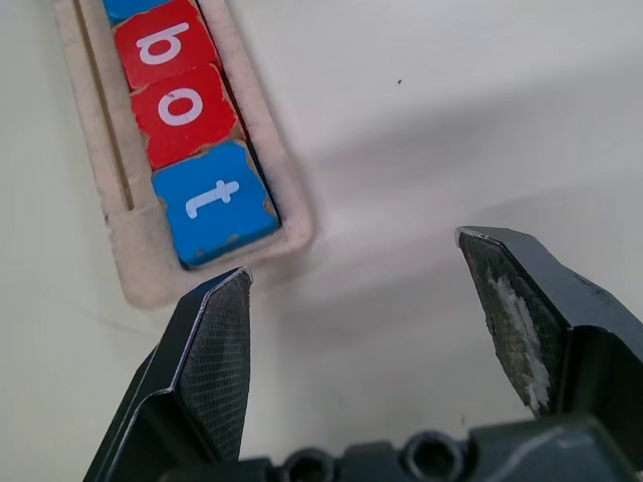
Q: Let me know the depth of pixel (87, 315).
A: 0.116 m
Q: Is pixel (412, 243) nearer than 0.07 m to the camera or not? (yes/no)
A: No
Q: Pixel (414, 283) — depth?
A: 0.121 m
Q: What distance is there between pixel (139, 72) and pixel (414, 283)?
A: 0.112 m
Q: Q: distance between pixel (340, 278) and pixel (87, 315)?
A: 0.075 m
Q: Let me know whether pixel (229, 138) is farther from the camera than 0.08 m. (yes/no)
A: Yes
